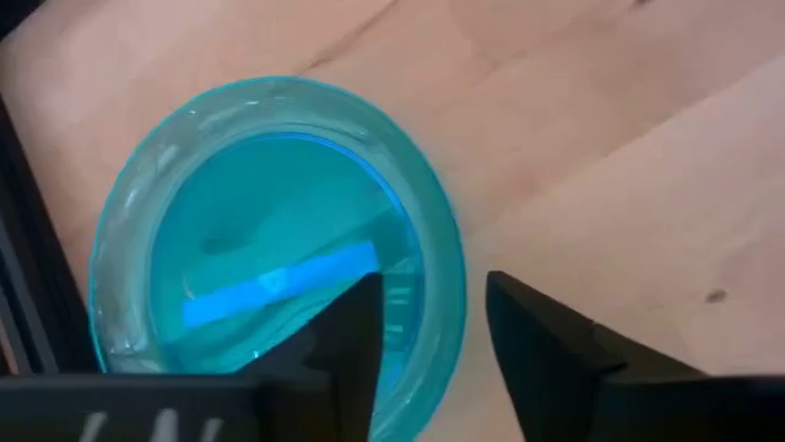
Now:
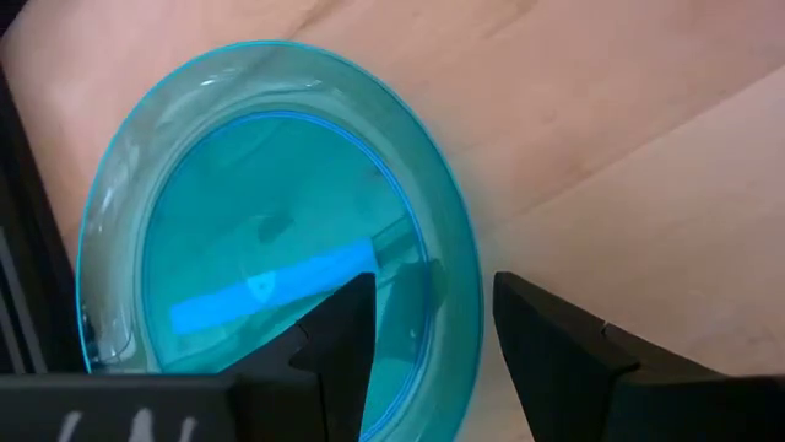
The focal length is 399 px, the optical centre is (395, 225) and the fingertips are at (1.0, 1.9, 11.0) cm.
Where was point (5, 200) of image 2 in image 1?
[4, 204]
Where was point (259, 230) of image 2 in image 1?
[265, 229]
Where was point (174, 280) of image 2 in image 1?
[184, 276]
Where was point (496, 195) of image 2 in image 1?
[473, 206]
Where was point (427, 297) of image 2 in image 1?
[418, 292]
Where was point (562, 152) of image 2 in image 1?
[523, 174]
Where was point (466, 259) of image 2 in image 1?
[454, 258]
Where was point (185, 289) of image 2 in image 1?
[195, 284]
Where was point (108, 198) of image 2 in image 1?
[131, 197]
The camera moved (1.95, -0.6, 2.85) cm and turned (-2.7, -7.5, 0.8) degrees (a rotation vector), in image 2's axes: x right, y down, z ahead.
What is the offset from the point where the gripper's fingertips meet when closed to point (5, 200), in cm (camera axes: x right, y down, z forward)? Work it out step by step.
Same point in image 1: (4, 204)
Lens distortion: small
Without the rotation = (4, 204) rotated by (2.7, 7.5, -0.8) degrees = (94, 193)
Parallax in x = 94 - 5 = 89 px
Pixels from centre = 94 - 395 = -301 px
Depth = (focal length · move right - pixels from centre · move ahead) / parallax = (399 · 1.95 - (-301) · 2.85) / 89 = (778.05 - (-857.85)) / 89 = 1635.9 / 89 = 18.4 cm
Right of the camera ≈ -18.2 cm
Down from the camera ≈ -1.1 cm
Offset = (right, down, depth) - fingertips = (-18.2, -1.1, 18.4) - (1.0, 1.9, 11.0) = (-19.2, -3.0, 7.4) cm
Between the fingers? no
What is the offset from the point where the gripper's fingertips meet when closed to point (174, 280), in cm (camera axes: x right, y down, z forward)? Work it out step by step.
Same point in image 1: (184, 276)
Lens distortion: small
Without the rotation = (184, 276) rotated by (2.7, 7.5, -0.8) degrees = (248, 257)
Parallax in x = 248 - 174 = 74 px
Pixels from centre = 248 - 395 = -147 px
Depth = (focal length · move right - pixels from centre · move ahead) / parallax = (399 · 1.95 - (-147) · 2.85) / 74 = (778.05 - (-418.95)) / 74 = 1197 / 74 = 16.2 cm
Right of the camera = (x - centre x) · depth / focal length = (174 - 395) · 16.2 / 399 = -9.0 cm
Down from the camera = (y - centre y) · depth / focal length = (280 - 225) · 16.2 / 399 = 2.2 cm
Offset = (right, down, depth) - fingertips = (-9.0, 2.2, 16.2) - (1.0, 1.9, 11.0) = (-10.0, 0.3, 5.2) cm
Between the fingers? no
